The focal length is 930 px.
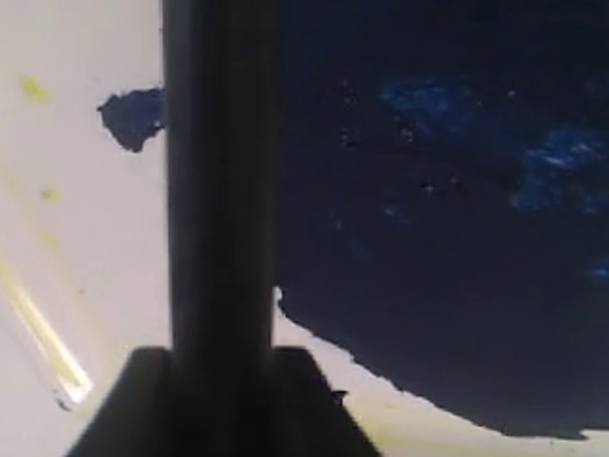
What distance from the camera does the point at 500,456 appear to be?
0.802 feet

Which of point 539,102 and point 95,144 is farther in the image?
point 95,144

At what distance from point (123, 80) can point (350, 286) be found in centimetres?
6.9

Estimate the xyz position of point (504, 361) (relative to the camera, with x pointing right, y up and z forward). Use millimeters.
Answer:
(44, -29, 217)

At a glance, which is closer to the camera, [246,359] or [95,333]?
[246,359]

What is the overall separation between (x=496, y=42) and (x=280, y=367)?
0.243ft

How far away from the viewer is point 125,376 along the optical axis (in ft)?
0.35

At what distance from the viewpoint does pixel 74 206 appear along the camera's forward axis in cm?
21.9

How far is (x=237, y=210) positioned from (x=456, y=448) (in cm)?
17.4

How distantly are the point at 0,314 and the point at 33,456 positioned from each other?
9.3cm

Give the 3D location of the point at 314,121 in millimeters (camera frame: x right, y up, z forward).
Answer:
(2, 20, 179)

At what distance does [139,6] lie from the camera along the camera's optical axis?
170 mm

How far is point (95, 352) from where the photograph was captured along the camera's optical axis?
0.867 feet

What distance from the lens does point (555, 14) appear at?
5.88 inches

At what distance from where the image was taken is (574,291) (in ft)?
0.64

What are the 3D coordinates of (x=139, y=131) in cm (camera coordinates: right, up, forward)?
(-3.5, 2.1, 19.4)

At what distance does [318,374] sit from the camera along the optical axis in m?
0.11

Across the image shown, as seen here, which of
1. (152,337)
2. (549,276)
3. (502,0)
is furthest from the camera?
(152,337)

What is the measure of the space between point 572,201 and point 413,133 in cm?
3.1

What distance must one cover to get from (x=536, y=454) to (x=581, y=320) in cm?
5.5

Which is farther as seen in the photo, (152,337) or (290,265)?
(152,337)

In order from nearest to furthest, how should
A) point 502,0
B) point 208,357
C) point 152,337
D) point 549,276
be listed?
1. point 208,357
2. point 502,0
3. point 549,276
4. point 152,337

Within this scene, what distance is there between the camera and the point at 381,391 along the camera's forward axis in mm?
240
